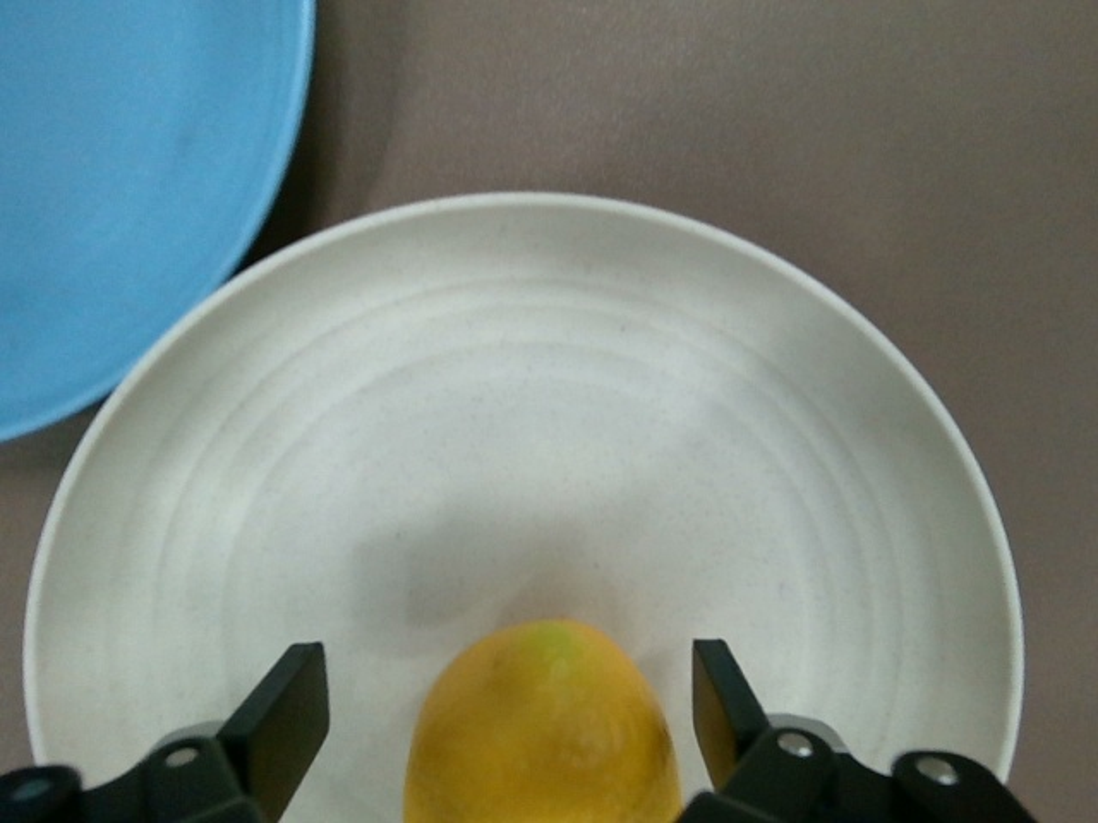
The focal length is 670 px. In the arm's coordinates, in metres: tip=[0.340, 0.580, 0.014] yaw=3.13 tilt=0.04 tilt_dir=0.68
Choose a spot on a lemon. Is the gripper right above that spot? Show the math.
Lemon: at (541, 729)
Spot straight below the gripper: (509, 655)
Error right in the picture: about 0.009 m
Error up in the picture: about 0.003 m
Picture right, in the arm's axes = (cos(yaw), sin(yaw)) = (cos(3.13), sin(3.13)) = (-1.000, 0.012)
Picture up, in the arm's axes = (-sin(yaw), cos(yaw)) = (-0.012, -1.000)
Move = error right * picture right + error up * picture up = 0.009 * (-1.000, 0.012) + 0.003 * (-0.012, -1.000) = (-0.009, -0.003) m
New position = tip + move = (0.340, 0.580) + (-0.009, -0.003) = (0.331, 0.577) m
Distance to move = sqrt((-0.009)^2 + (-0.003)^2) = 0.009 m
Lined up (within 0.02 m)? 0.009 < 0.02, so yes
